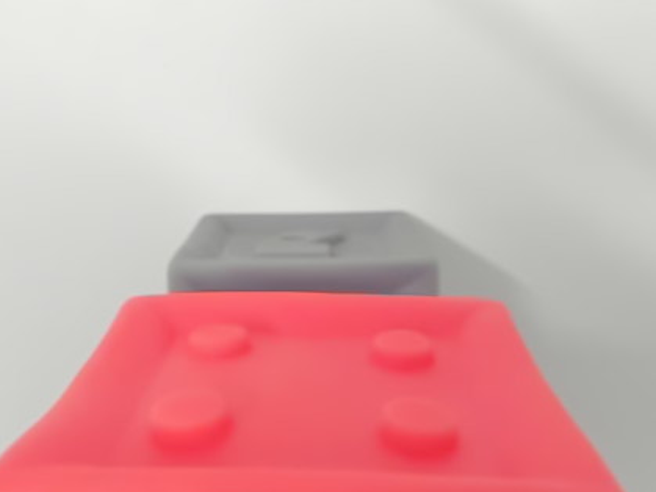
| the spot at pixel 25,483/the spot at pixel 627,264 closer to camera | spot at pixel 25,483 |
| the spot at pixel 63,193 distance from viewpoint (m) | 0.207 |
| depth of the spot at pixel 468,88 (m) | 0.202 |
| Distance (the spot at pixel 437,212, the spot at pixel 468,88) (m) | 0.032 |
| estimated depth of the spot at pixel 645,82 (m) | 0.201 |
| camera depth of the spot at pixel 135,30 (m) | 0.198 |
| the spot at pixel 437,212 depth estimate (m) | 0.209 |
